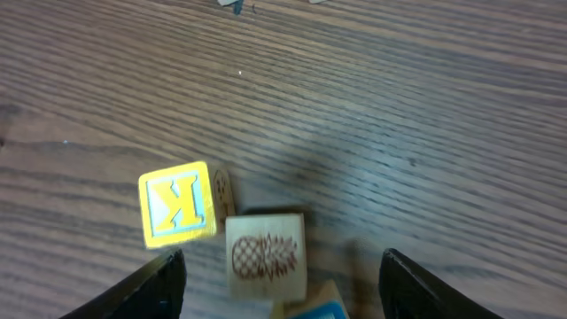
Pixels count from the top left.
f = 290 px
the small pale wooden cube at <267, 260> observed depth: 10.6 cm
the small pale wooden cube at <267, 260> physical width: 2.9 cm
